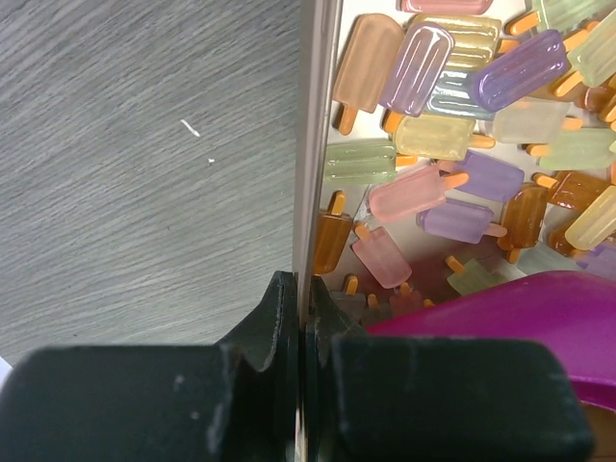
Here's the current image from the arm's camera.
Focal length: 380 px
[request] how much further back is the point at (144, 84) compared to the point at (495, 27)
Use cm. Roughly is fine. Say it as you would aloud.
[reply] three centimetres
[request] is the point at (158, 74) nearer to camera compared to the point at (56, 265)
Yes or no?
[reply] yes
[request] Say the depth of the point at (148, 24). Use cm. Roughly is fine. Say it as you would aloud.
[reply] sixteen centimetres
[request] quick check: the point at (601, 269) or the point at (551, 132) closer to cam?
[reply] the point at (551, 132)
[request] What's the straight distance from the point at (601, 269) over to the point at (144, 84)? Use cm. Roughly is fine. Say it as you would aloud.
[reply] twenty-four centimetres
